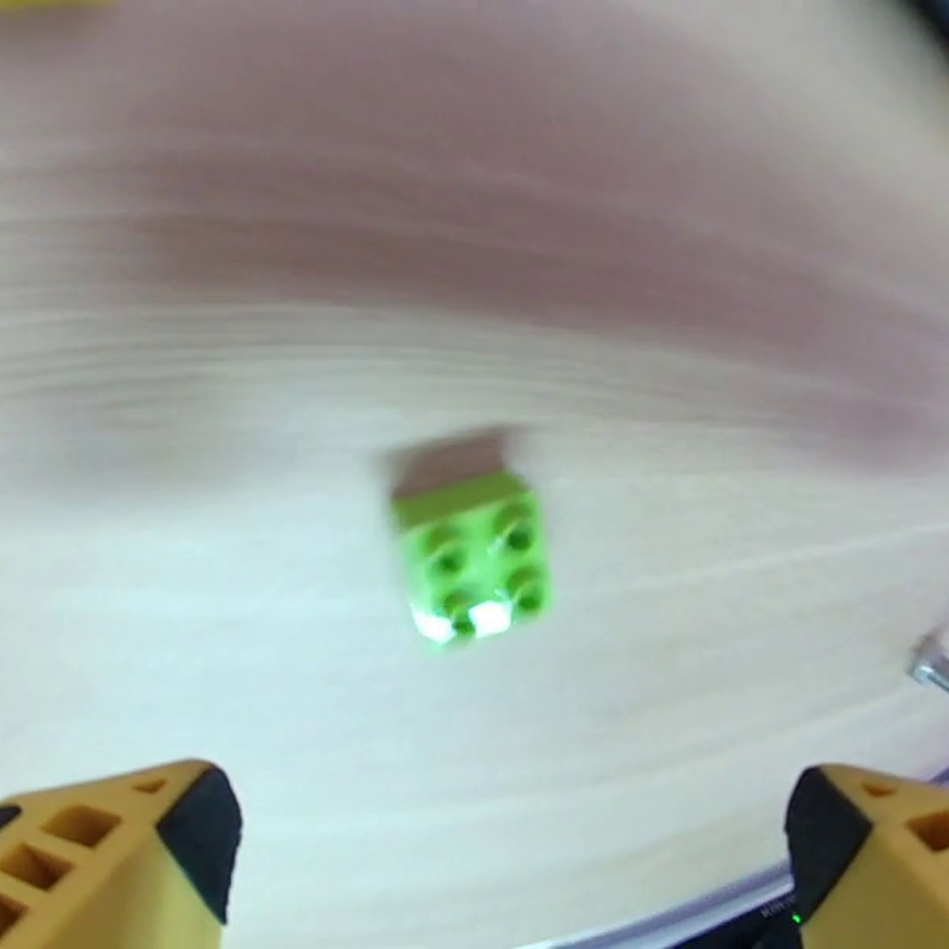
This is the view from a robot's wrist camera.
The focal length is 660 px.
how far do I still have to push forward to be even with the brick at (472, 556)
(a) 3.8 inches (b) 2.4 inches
b
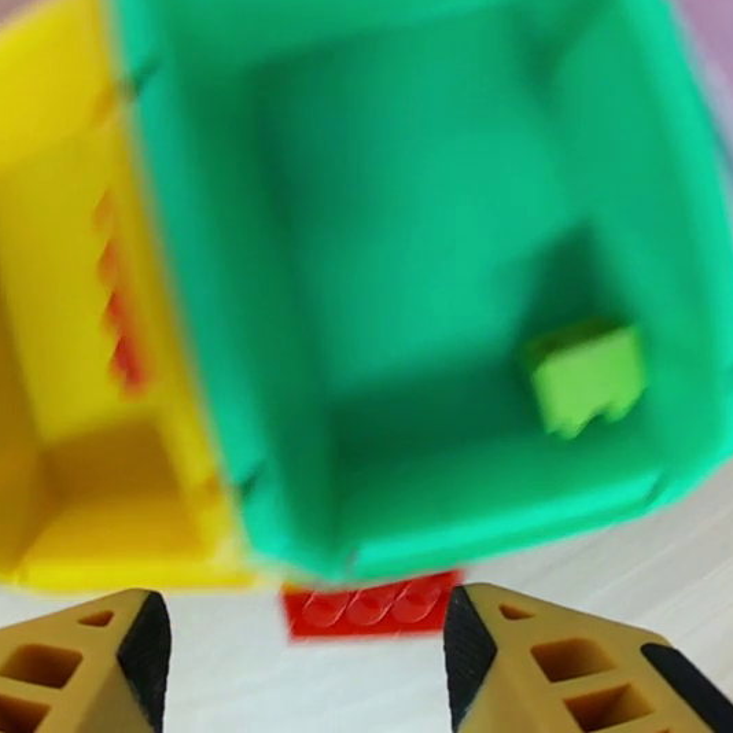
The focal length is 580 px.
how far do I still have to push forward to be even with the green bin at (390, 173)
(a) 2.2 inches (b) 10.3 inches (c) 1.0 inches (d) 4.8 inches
d
